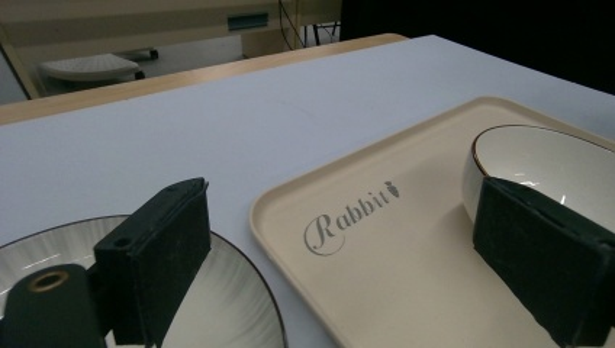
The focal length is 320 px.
What's the straight distance from the tray at x=405, y=239 over to the plate at x=232, y=305? Somewhere around 5.0 inches.
Which of the bowl at x=535, y=155 or the plate at x=232, y=305 is the shorter distance from the camera? Looks like the plate.
Camera distance of the point at x=432, y=145? Roughly 12.8 inches.
How far is the tray at x=405, y=239 from where the picture was taken? Roughly 8.9 inches.
How much larger is the depth of the point at x=18, y=63 than that of the point at x=9, y=173? The gap is 30.0 inches.
